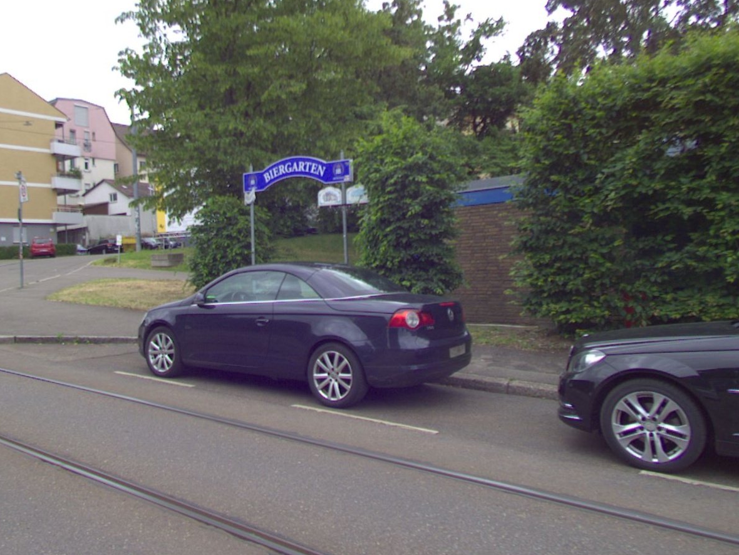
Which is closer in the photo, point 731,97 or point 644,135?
point 731,97

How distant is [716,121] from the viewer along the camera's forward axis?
7.90 metres

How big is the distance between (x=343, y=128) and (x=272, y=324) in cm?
1065

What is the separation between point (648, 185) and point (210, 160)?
913 centimetres

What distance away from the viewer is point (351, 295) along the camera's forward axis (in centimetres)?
629

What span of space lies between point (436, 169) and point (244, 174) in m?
5.80

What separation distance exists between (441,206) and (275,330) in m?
4.49

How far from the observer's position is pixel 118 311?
13.6 meters

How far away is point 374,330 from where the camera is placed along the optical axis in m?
6.00

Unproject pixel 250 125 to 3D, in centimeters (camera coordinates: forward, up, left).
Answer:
(1395, 338, 273)

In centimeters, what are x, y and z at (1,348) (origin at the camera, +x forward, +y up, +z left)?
(983, -118, 617)

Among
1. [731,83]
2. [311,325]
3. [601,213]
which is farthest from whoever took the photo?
[601,213]

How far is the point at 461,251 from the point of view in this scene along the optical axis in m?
10.4

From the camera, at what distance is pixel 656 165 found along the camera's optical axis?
27.5ft

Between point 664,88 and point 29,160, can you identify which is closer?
point 664,88

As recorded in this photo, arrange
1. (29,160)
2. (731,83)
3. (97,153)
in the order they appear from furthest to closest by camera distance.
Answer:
(97,153)
(29,160)
(731,83)

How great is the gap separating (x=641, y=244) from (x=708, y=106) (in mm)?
1768

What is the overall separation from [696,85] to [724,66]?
13.3 inches

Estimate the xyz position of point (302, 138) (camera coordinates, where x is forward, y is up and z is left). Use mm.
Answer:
(15331, 3363, 1683)

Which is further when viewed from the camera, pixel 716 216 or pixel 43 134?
pixel 43 134

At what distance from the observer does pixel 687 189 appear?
8083mm

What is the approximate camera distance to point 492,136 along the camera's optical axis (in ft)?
141

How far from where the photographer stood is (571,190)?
28.8ft
